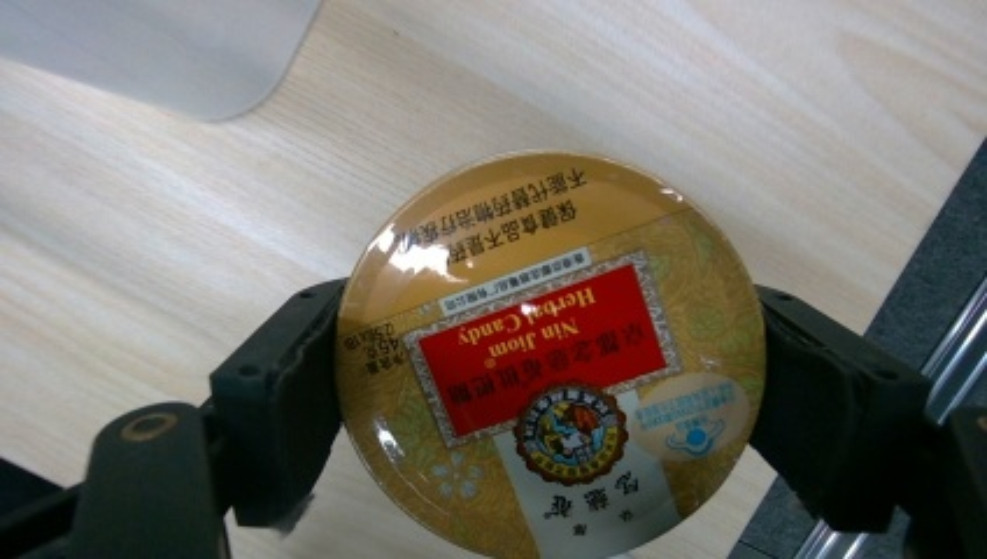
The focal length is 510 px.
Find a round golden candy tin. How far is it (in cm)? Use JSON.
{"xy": [550, 352], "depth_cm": 7.5}
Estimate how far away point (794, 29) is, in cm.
16.0
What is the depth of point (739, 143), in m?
0.163
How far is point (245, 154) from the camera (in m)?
0.163
